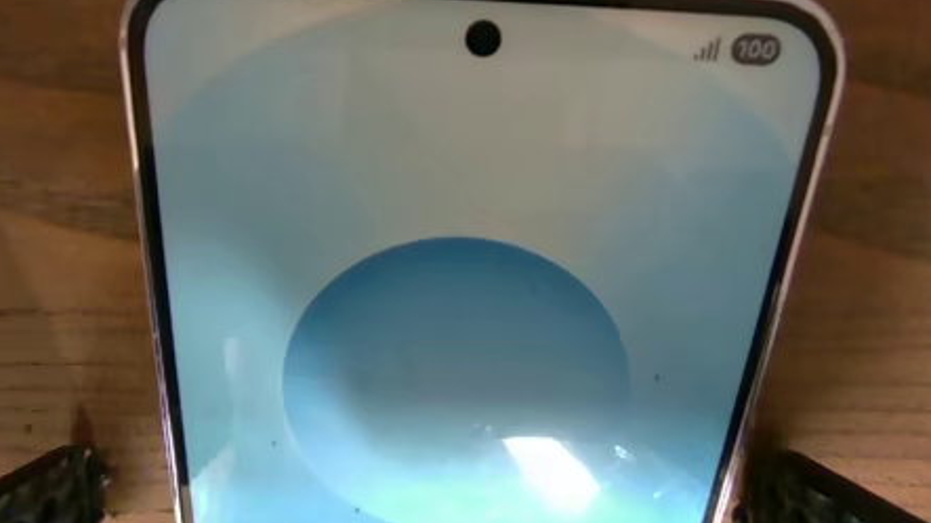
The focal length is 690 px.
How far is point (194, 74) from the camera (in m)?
0.068
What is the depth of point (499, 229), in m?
0.074
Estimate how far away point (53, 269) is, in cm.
8.3
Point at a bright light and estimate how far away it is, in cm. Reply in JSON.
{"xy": [555, 475], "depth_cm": 8.6}
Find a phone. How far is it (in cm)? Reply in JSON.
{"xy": [476, 164], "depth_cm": 7.1}
